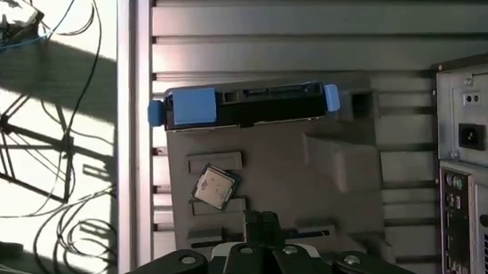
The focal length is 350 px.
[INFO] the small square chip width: 37 mm
